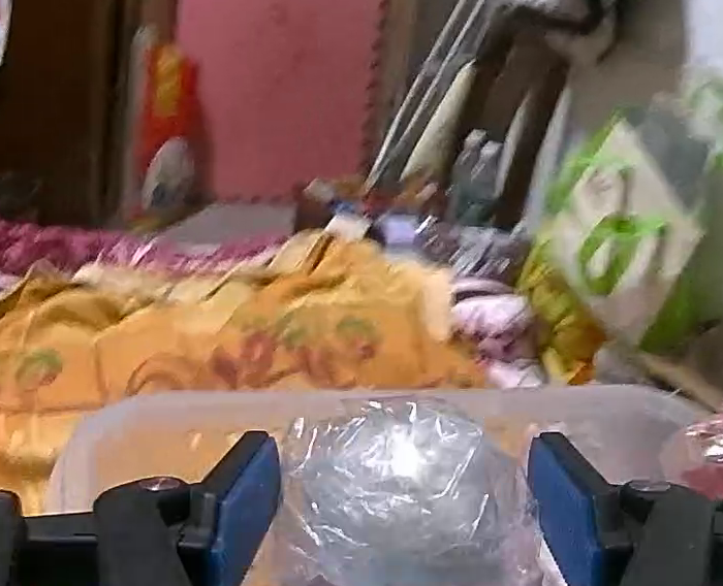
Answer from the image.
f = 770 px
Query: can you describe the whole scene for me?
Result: a gripper with black and blue jaws is around a shiny bundle in clear plastic, by a translucent plastic container. behind that is a rumpled orange cloth with a printed pattern. the background is a cluttered room with a pink panel, some bottles and a green and white bag.
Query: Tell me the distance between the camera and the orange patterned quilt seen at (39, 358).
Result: ~0.90 meters.
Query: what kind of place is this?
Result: a cluttered room in a home
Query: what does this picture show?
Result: a gripper's two jaws on either side of a clear plastic-wrapped bundle, with a plastic container, orange fabric and a messy room behind it.
